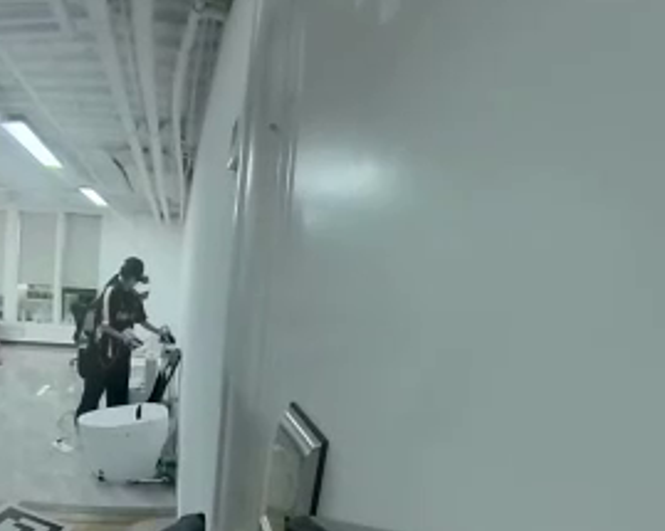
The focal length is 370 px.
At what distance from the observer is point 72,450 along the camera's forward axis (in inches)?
90.63

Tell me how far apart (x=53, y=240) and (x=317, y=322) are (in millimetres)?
4618

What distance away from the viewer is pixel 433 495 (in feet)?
0.413

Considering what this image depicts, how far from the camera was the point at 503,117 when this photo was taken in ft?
0.406

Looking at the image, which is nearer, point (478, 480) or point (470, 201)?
point (478, 480)

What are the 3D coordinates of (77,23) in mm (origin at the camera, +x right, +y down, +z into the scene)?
(-1027, -1122, 1289)

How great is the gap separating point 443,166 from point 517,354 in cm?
7.8

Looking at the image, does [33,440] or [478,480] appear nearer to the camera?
[478,480]

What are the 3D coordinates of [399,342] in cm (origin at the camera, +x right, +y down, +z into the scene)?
(3.0, 3.3, 16.6)

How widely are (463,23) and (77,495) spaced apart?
2815 mm

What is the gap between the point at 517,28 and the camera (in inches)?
4.59

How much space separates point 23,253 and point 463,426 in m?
4.866

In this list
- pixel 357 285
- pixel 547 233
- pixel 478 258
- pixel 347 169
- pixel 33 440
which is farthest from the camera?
pixel 33 440

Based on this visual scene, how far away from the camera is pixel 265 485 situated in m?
0.281

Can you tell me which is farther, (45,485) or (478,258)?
(45,485)

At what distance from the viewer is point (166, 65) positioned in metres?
1.828

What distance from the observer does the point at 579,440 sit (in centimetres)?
8.3

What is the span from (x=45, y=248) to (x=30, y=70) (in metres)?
2.529

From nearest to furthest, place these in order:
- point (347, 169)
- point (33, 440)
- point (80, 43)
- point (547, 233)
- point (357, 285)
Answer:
point (547, 233), point (357, 285), point (347, 169), point (80, 43), point (33, 440)

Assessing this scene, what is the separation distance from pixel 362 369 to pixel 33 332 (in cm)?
486.4

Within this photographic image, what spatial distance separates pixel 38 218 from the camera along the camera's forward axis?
3487mm

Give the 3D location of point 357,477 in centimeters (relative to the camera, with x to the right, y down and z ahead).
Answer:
(1.7, 10.9, 17.7)

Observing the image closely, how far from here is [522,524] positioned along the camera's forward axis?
0.295 ft
